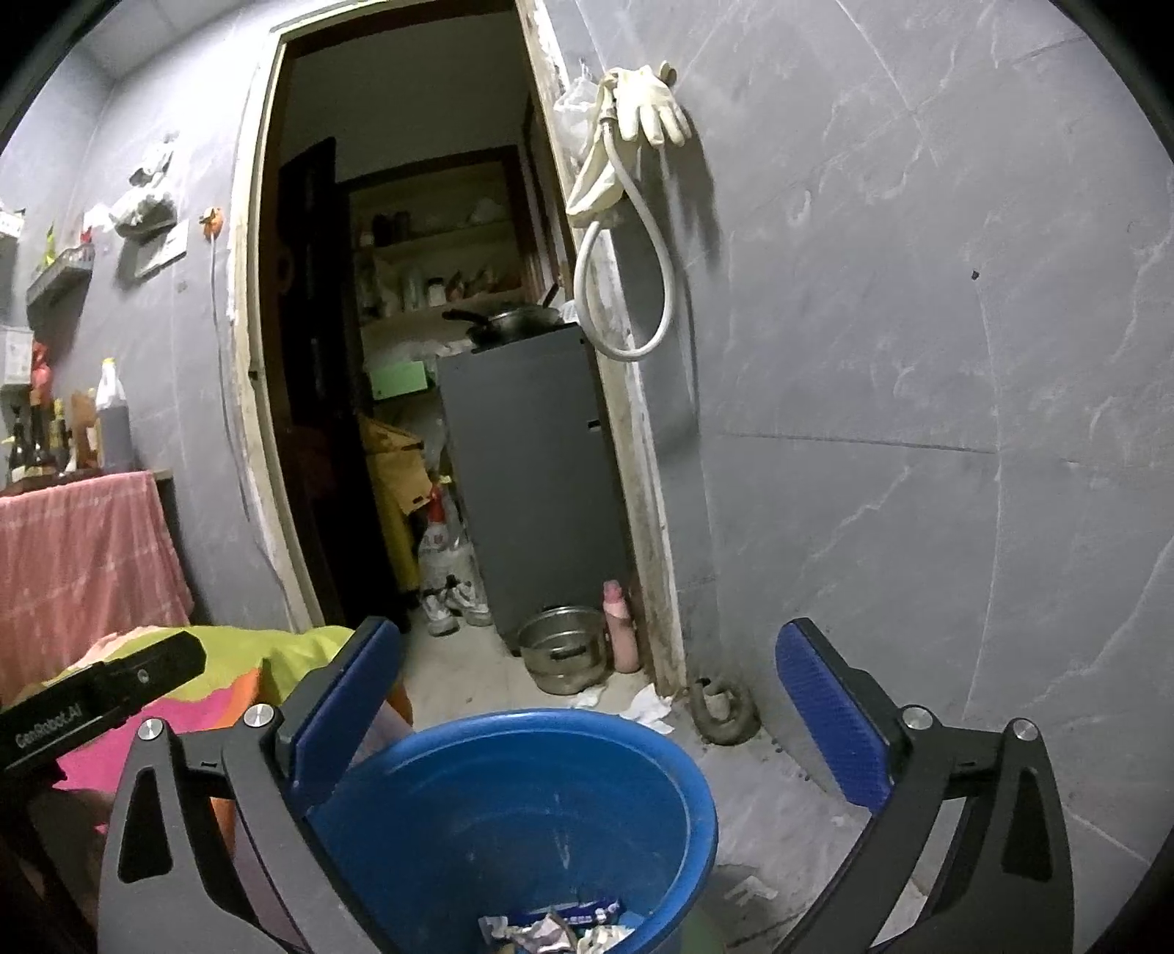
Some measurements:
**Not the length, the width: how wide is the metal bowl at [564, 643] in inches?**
7.8 inches

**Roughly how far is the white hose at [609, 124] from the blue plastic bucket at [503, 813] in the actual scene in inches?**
36.7 inches

